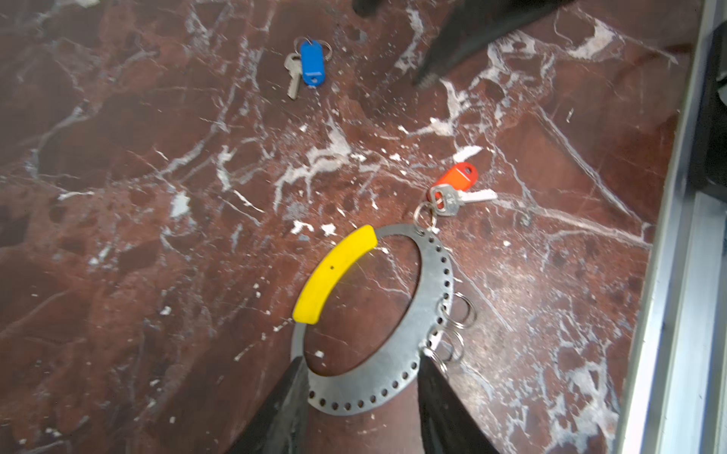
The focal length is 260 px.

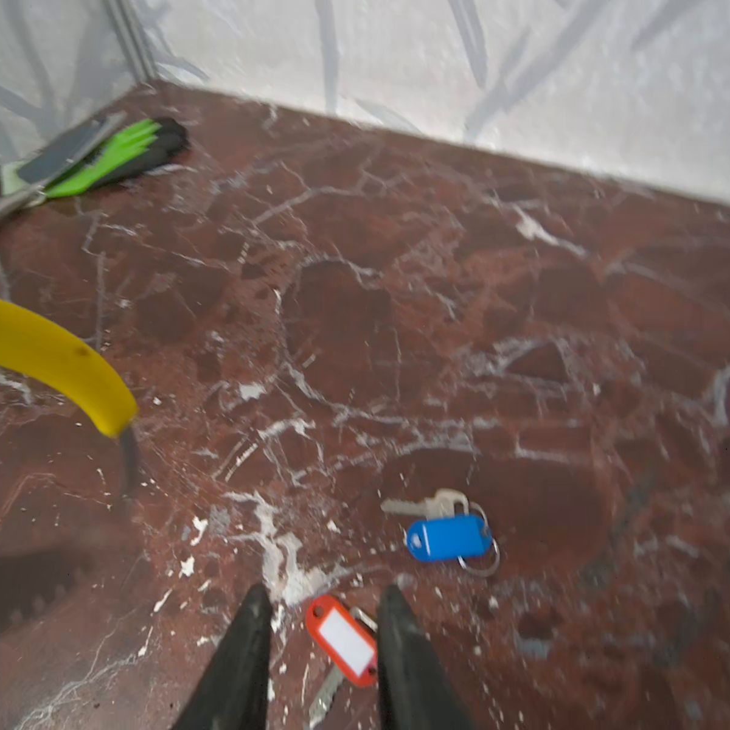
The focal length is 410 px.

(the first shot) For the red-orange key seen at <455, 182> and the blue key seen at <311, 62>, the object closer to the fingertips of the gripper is the red-orange key.
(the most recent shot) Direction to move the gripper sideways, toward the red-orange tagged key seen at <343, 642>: right.
